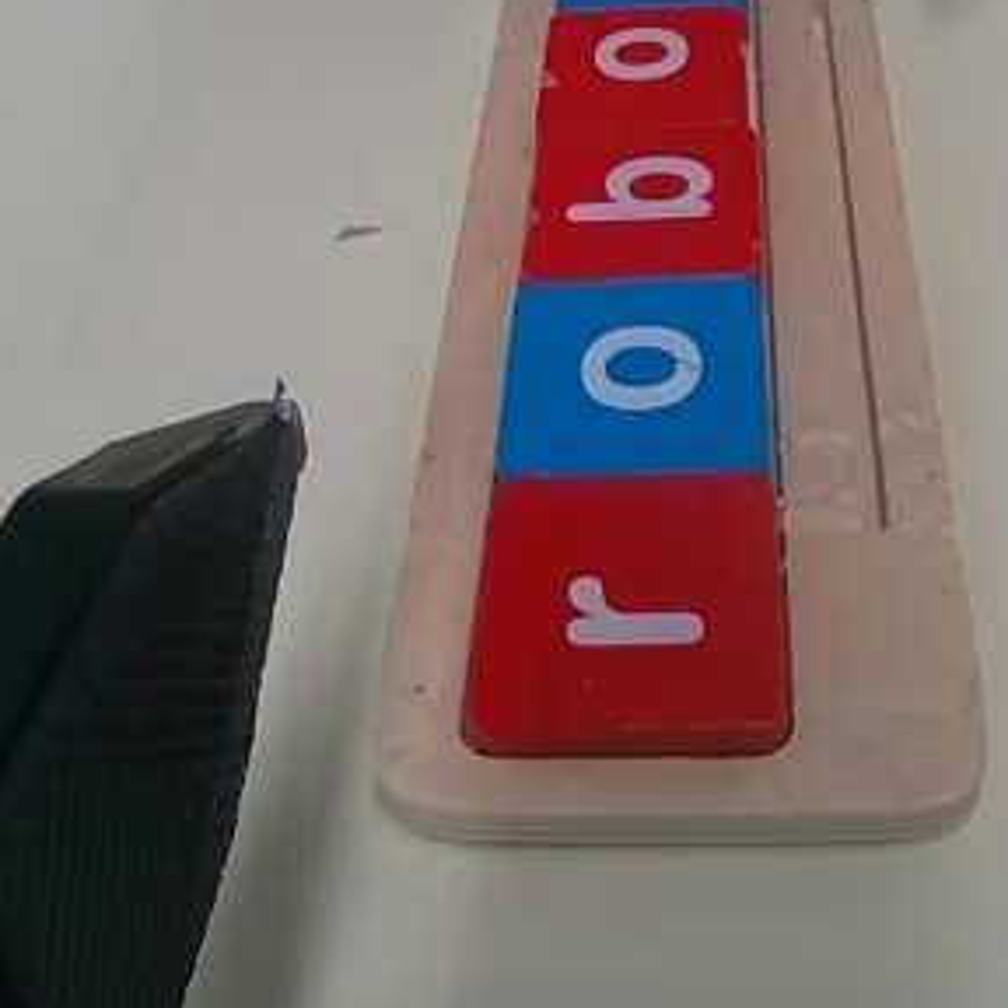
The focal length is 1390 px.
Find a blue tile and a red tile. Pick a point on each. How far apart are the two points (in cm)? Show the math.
Blue tile: pixel (635, 376), depth ≈ 14.6 cm
Red tile: pixel (635, 593), depth ≈ 12.7 cm
Offset across the image ≈ 1.9 cm
Depth offset = 14.6 - 12.7 = 1.9 cm
Total distance = sqrt(offset across the image^2 + depth offset^2) = sqrt(1.9^2 + 1.9^2) = 2.7 cm
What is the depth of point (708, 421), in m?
0.141
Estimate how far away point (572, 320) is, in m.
0.153
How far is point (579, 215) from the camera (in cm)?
16.6
